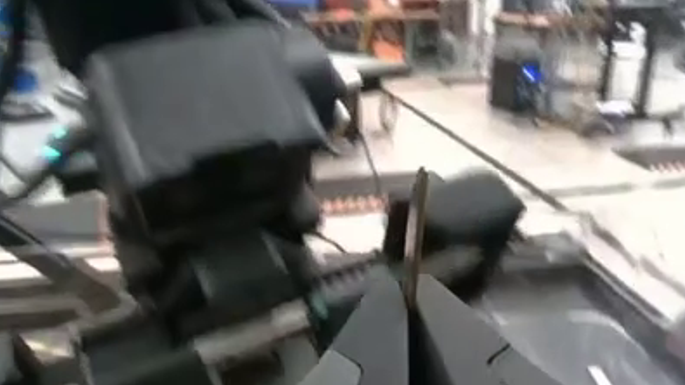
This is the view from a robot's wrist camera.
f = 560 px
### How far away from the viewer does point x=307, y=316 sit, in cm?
16.5 cm or so.

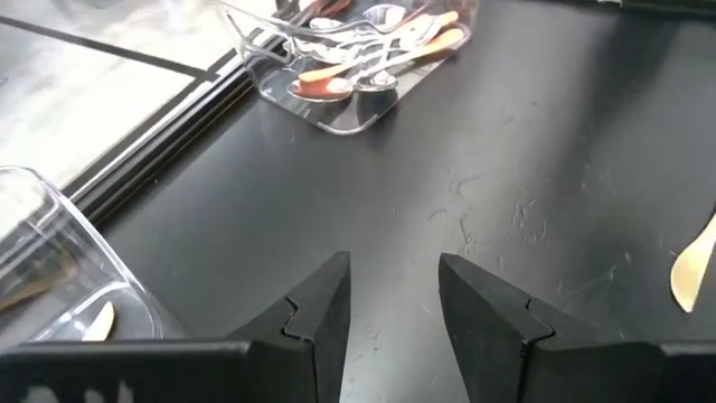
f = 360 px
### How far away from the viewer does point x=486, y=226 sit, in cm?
26.2 cm or so.

